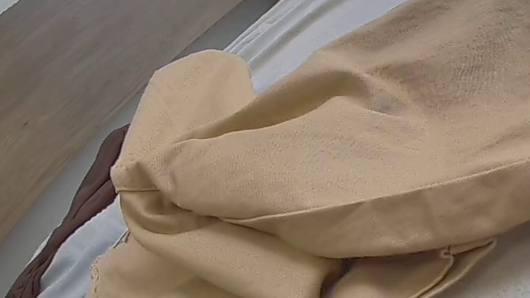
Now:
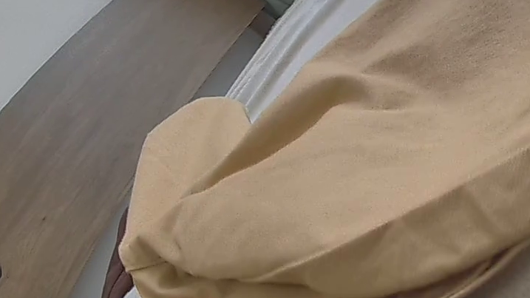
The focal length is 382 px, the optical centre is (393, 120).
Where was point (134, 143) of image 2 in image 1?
[131, 72]
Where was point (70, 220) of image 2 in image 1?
[51, 130]
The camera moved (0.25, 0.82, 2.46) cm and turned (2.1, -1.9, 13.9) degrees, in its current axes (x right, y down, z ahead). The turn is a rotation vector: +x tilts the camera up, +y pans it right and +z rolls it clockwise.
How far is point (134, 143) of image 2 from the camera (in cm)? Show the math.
Match in image 1: (131, 72)
Lens distortion: too large to triangulate
Estimated depth ~ 87.2 cm
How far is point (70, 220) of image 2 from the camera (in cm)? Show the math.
Match in image 1: (51, 130)
Lens distortion: too large to triangulate
Estimated depth ~ 69.8 cm
